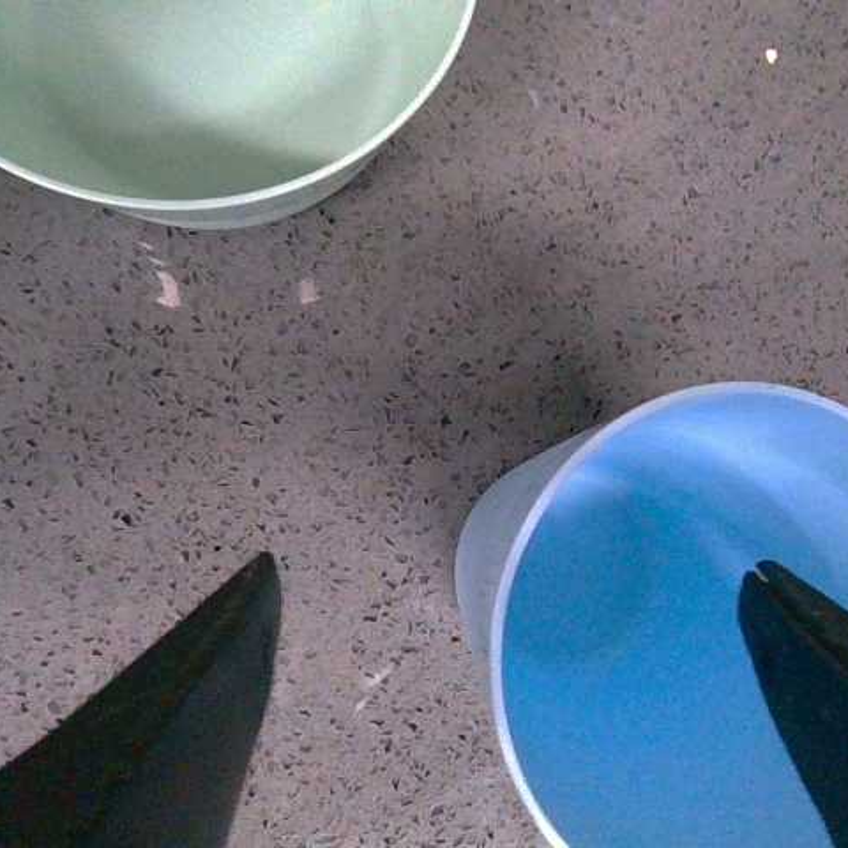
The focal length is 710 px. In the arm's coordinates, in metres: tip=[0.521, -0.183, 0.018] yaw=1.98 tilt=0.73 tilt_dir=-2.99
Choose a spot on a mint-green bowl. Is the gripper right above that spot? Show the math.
Mint-green bowl: at (179, 87)
Going straight down, the gripper lands at: (504, 582)
Gap right in the image ≈ -0.060 m
Gap up in the image ≈ 0.112 m
Image right, in the arm's axes = (cos(yaw), sin(yaw)) = (cos(1.98), sin(1.98)) = (-0.398, 0.917)
Image up, in the arm's axes = (-sin(yaw), cos(yaw)) = (-0.917, -0.398)
Move = gap right · image right + gap up · image up = -0.060 · (-0.398, 0.917) + 0.112 · (-0.917, -0.398) = (-0.079, -0.100) m
New position = tip + move = (0.521, -0.183) + (-0.079, -0.100) = (0.442, -0.283) m
Distance to move = √((-0.079)² + (-0.100)²) = 0.127 m
Lined up (within 0.02 m)? 0.127 ≥ 0.02, so no
